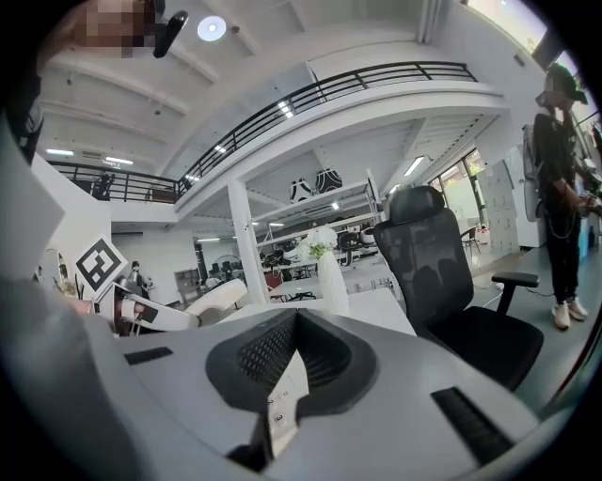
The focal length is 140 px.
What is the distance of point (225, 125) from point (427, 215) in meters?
6.765

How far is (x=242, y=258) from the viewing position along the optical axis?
2.250 meters

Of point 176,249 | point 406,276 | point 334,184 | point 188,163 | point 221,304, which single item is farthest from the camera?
point 188,163

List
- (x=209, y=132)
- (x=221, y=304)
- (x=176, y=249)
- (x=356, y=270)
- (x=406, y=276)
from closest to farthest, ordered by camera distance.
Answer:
1. (x=221, y=304)
2. (x=406, y=276)
3. (x=356, y=270)
4. (x=176, y=249)
5. (x=209, y=132)

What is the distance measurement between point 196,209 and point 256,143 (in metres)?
2.121

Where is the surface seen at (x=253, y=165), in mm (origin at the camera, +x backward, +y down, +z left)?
(-2049, -1162, 734)

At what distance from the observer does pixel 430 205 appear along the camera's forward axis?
1.800 ft

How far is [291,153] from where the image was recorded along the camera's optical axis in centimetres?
189.6

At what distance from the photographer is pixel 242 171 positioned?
2.143m

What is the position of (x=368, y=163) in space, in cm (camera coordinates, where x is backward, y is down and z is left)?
(-299.8, -181.4, -166.0)

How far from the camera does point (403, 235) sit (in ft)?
1.910

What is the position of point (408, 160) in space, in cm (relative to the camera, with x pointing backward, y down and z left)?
(-267.8, -191.7, -265.5)

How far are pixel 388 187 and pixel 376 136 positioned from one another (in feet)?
10.393

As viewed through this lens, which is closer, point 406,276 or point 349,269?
point 406,276

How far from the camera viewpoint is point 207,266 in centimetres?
510.8

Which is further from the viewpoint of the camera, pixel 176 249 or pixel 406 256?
pixel 176 249

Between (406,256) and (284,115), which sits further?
(284,115)

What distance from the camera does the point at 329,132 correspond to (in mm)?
1580

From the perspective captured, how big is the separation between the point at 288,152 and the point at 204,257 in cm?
530.1

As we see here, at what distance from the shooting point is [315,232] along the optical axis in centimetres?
39.5

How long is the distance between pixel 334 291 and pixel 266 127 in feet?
10.131

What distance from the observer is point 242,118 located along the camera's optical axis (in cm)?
425.8

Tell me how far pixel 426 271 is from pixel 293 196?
1.856 m
